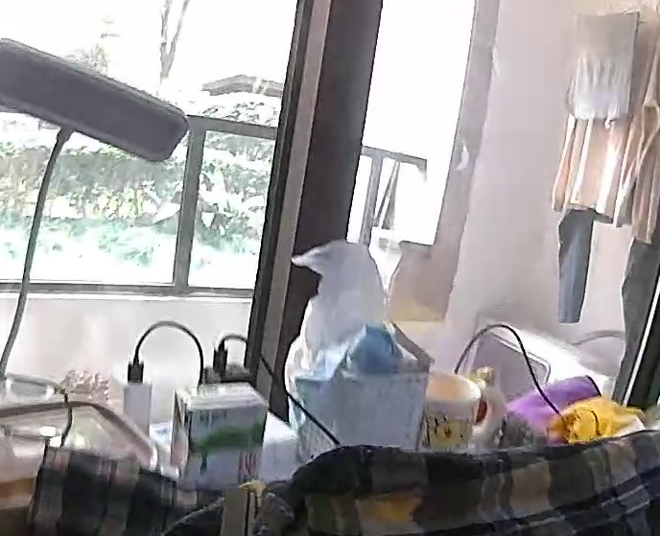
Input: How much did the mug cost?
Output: Can't tell from the photo.
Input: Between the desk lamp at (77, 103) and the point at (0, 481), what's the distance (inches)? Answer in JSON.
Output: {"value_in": 10.2}
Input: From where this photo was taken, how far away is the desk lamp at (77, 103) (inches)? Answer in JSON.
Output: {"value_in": 14.2}
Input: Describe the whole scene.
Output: A cluttered surface stands in front of bright windows, holding a box, a light-colored basket with a white bag in it, a mug and some cables. Dark plaid fabric lies across the front, and a lamp reaches in from the left. Clothes hang on the right, and there are green plants beyond a railing outside.
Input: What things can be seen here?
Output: A lamp, a white and green box, a basket with a white bag, a mug, black cables, plaid fabric, purple and yellow items, hanging clothes and windows.
